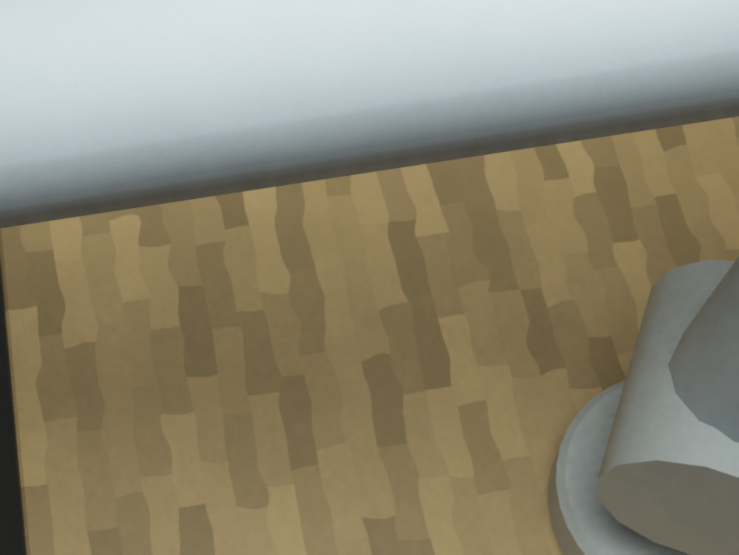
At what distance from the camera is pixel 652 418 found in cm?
68.8

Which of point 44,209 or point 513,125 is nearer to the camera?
point 513,125

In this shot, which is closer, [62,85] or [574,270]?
[62,85]

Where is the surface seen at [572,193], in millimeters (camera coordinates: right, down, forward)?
(119, -50, 926)

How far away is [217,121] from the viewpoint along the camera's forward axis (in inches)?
16.81

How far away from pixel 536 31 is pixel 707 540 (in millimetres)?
381

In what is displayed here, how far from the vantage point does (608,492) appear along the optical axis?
0.71 metres

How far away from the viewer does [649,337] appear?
72.4 centimetres

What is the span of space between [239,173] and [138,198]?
0.03 meters

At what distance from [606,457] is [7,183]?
0.35 meters

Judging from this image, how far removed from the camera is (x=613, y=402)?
2.701 ft

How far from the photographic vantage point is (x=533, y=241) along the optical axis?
90.9cm

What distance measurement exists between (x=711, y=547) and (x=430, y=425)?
0.589 ft

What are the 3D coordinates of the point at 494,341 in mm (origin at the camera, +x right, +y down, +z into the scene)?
(70, 35, 876)

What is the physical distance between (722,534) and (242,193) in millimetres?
348

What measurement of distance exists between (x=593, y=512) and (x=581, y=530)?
1.2 centimetres

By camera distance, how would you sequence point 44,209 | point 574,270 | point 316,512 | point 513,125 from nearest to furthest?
point 513,125, point 44,209, point 316,512, point 574,270

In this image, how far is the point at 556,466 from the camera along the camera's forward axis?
2.651 feet

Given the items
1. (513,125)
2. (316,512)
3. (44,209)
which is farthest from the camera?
(316,512)

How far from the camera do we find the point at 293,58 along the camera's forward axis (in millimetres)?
418

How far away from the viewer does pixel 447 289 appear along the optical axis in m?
0.89

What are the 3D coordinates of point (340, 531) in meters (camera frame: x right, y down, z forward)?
(-0.015, 0.132, 0.816)
